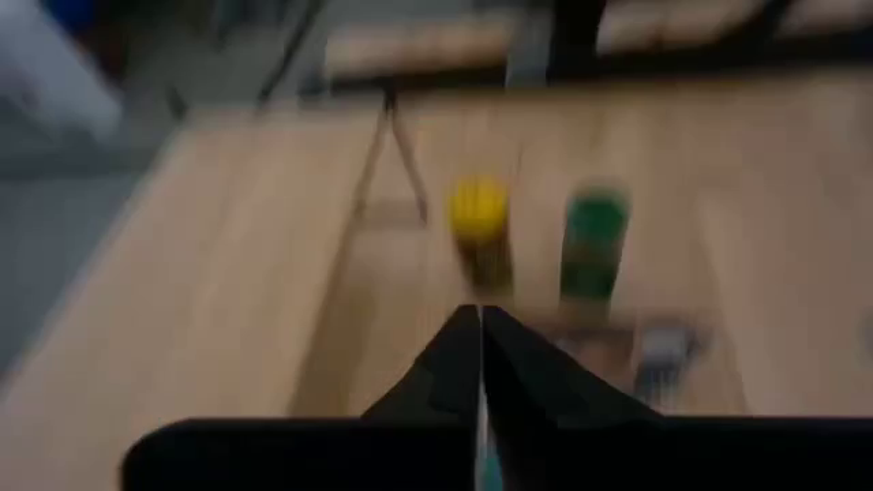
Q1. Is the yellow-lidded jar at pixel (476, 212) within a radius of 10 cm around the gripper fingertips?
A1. No.

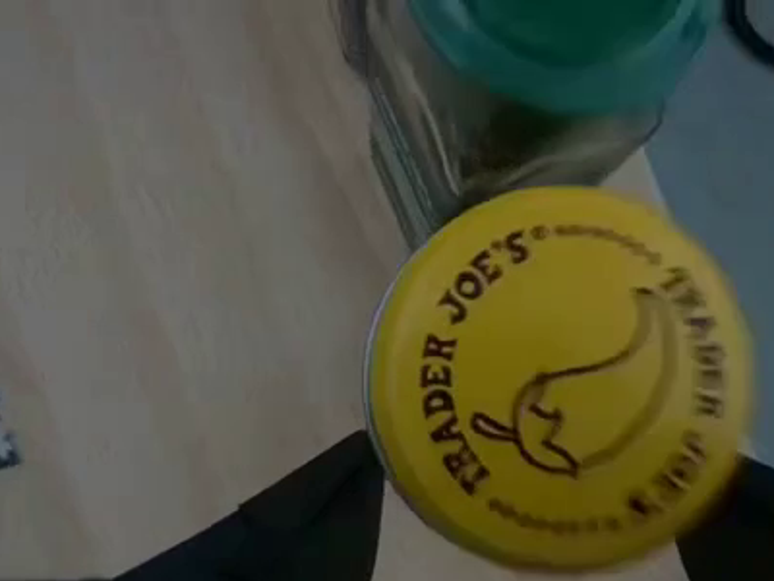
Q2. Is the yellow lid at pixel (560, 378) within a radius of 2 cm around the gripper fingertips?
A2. No.

